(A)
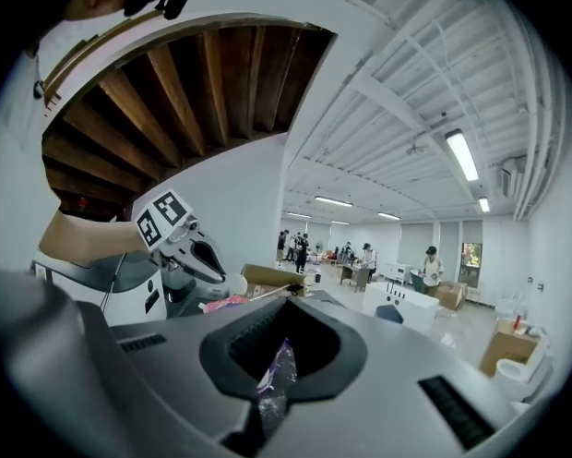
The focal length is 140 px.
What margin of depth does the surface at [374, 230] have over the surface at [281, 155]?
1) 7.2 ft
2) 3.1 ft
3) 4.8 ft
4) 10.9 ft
4
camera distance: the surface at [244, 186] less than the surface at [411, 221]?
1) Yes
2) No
1
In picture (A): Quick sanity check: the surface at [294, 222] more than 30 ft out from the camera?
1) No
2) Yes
1
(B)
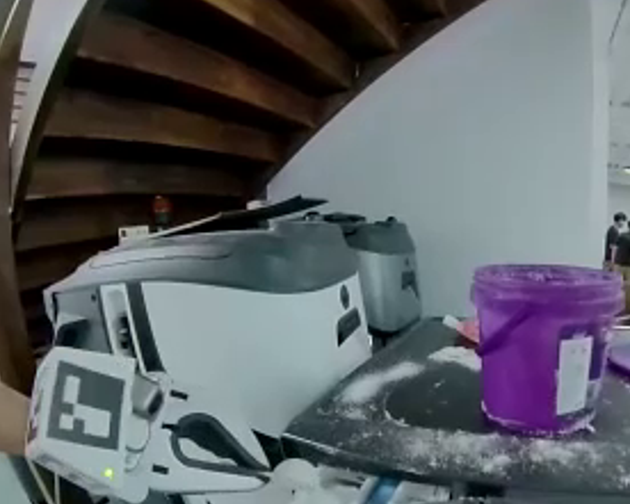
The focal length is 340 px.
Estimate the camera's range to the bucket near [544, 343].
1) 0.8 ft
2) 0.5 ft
1
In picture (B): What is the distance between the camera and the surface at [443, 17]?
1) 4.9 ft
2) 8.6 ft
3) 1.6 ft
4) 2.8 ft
1
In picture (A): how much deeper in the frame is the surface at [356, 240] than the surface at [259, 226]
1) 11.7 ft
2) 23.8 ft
1
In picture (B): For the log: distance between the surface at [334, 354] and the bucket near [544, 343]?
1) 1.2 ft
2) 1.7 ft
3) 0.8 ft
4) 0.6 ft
2
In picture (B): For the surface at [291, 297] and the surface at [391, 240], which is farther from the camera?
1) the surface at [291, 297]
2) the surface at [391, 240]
2
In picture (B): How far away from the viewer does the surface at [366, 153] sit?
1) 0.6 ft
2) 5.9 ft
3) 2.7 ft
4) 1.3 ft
2
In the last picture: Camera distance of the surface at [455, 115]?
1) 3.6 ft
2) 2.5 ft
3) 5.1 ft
3
